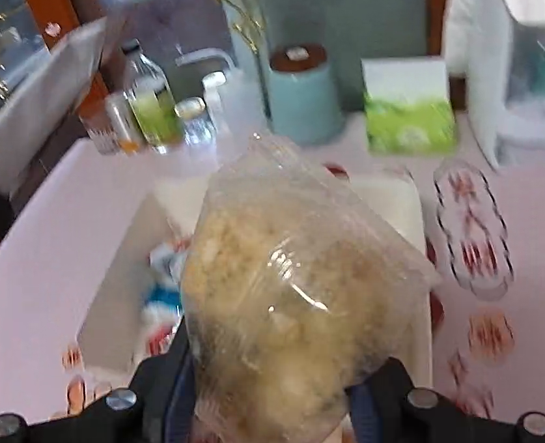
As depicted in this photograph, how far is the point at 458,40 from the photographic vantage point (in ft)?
1.60

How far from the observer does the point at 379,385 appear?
3.21 inches

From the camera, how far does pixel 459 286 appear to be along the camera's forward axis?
0.40 metres

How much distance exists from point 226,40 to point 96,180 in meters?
0.34

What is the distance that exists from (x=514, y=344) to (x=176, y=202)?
0.42m

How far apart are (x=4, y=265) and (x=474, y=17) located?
0.81 metres

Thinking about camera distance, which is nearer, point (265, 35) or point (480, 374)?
point (480, 374)

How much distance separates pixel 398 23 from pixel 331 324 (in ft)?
2.02

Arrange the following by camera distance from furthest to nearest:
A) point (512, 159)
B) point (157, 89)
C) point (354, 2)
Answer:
1. point (157, 89)
2. point (354, 2)
3. point (512, 159)

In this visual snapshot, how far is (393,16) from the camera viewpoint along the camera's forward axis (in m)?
0.55

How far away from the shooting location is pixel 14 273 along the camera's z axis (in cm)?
53.7

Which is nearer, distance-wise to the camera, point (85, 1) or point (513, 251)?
point (513, 251)

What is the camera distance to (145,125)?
638 millimetres

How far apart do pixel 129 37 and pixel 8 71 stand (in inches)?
14.76

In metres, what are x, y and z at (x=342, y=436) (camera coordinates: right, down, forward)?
(0.061, 0.187, 0.306)

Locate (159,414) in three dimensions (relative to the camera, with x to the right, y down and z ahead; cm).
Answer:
(-2.3, 3.9, 7.2)

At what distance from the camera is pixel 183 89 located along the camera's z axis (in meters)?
0.69

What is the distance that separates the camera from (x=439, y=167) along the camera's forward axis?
0.53 metres

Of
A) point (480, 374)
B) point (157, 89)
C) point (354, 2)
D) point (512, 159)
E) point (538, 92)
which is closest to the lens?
point (480, 374)

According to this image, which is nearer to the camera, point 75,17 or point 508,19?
point 508,19

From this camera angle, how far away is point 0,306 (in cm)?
49.4

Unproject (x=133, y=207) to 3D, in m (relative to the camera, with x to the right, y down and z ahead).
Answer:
(-0.213, -0.021, 0.587)

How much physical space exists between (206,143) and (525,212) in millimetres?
510
